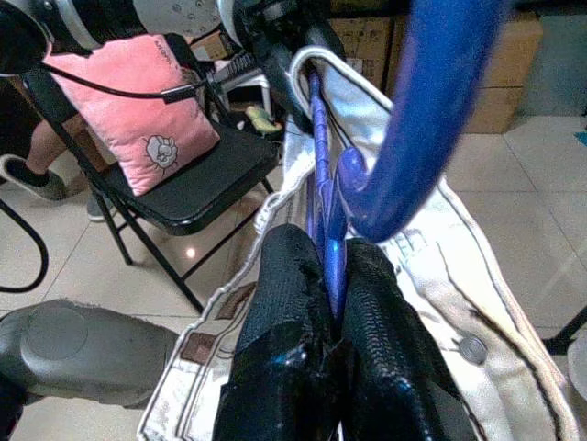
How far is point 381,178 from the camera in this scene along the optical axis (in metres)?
0.06

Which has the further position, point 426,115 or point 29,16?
point 29,16

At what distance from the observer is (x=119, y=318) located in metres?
0.36

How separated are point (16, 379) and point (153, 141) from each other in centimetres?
67.1

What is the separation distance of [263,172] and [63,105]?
19.34 inches

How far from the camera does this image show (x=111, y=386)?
32.4cm

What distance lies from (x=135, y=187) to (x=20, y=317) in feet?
2.07

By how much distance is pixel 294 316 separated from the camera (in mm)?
62

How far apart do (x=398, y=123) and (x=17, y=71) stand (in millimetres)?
339

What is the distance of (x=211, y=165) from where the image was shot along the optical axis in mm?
959

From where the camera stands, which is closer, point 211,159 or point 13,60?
point 13,60

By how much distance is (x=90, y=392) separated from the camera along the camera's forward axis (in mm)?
317

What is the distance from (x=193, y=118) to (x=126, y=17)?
0.66m

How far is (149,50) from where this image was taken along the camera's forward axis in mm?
853

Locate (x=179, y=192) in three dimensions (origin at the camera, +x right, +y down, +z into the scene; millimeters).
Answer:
(-279, -59, 903)

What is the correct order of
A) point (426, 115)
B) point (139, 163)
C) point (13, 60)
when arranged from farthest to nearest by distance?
point (139, 163)
point (13, 60)
point (426, 115)

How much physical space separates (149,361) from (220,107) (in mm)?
903

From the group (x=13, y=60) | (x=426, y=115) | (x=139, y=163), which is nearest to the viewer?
(x=426, y=115)

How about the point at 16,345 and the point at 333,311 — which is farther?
the point at 16,345

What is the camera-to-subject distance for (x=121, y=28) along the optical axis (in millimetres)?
292

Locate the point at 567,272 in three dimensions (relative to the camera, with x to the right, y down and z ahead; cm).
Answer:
(77.8, 15.7, 103.1)

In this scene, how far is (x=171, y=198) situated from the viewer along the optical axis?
0.89 m

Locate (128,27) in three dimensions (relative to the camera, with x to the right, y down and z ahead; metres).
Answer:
(-0.131, -0.151, 0.291)
